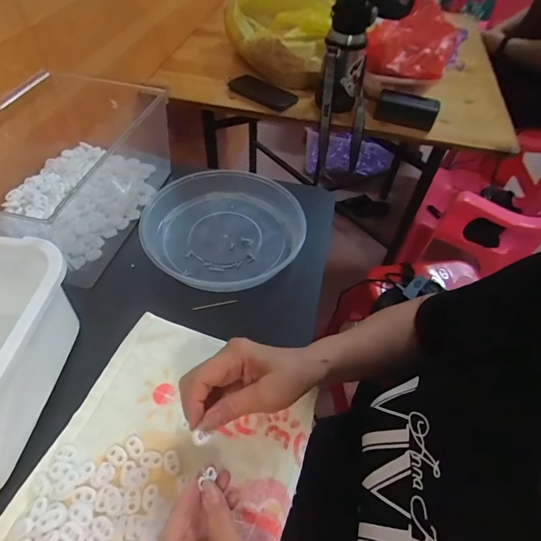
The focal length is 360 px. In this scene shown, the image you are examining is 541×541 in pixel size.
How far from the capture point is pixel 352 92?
2.762ft

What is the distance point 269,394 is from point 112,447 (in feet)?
0.599

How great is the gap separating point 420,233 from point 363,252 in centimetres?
30.9

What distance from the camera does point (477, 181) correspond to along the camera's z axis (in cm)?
143.8

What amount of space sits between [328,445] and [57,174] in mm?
588

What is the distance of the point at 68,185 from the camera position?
0.570m

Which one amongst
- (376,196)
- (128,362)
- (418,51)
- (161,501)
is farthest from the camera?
(376,196)

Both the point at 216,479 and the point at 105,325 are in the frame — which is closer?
the point at 216,479

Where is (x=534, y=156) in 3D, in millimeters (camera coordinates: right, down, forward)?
(1075, -464, 1484)

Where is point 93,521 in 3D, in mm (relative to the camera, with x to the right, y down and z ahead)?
(-159, 226, 327)

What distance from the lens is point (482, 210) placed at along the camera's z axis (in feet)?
3.486

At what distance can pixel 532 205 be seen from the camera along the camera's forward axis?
1.318m

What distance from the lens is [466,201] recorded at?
42.32 inches

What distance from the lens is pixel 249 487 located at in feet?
1.159

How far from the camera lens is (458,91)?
1.112 m

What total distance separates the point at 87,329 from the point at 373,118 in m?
0.740

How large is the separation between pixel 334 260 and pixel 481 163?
0.659 meters

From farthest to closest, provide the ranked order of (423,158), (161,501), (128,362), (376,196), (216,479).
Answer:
(376,196) > (423,158) > (128,362) > (161,501) > (216,479)

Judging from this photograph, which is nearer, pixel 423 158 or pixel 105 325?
pixel 105 325

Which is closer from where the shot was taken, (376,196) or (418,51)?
(418,51)

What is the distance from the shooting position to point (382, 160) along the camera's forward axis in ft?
6.077

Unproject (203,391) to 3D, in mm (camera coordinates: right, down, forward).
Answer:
(-56, 102, 307)

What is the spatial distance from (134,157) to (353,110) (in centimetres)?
52.7
